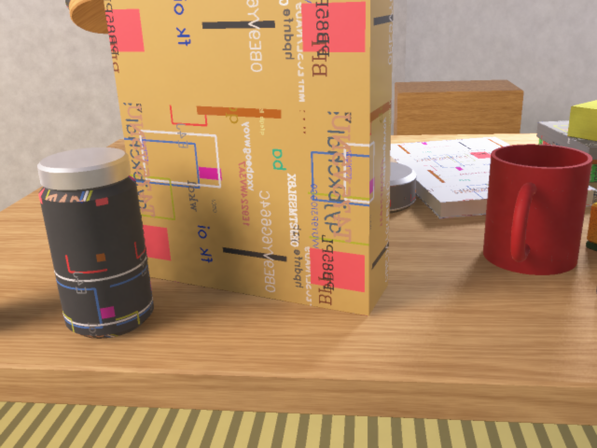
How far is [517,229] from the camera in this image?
427mm

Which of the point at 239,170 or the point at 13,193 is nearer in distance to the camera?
the point at 239,170

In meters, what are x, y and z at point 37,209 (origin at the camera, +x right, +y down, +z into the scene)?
(-0.290, -0.016, 0.666)

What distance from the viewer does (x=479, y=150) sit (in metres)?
0.76

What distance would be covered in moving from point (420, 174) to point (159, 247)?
32.6 cm

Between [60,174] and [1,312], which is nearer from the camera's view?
[60,174]

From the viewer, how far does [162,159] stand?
1.461ft

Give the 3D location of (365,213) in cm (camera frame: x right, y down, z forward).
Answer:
(4.4, -0.7, 39.4)

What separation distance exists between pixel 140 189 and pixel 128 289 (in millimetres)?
97

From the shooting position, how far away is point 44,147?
8.950 ft

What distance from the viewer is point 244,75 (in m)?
0.39

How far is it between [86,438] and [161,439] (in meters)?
0.19

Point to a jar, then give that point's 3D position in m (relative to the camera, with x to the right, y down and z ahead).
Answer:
(96, 241), at (-0.127, 0.011, 0.377)

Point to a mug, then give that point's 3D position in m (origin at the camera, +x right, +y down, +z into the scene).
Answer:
[546, 211], at (0.187, -0.009, 0.451)

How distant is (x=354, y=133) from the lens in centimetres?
37.8

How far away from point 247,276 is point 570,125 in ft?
1.50

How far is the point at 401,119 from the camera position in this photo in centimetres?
226.8

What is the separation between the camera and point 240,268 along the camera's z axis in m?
0.45

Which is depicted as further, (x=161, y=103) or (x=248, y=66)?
(x=161, y=103)
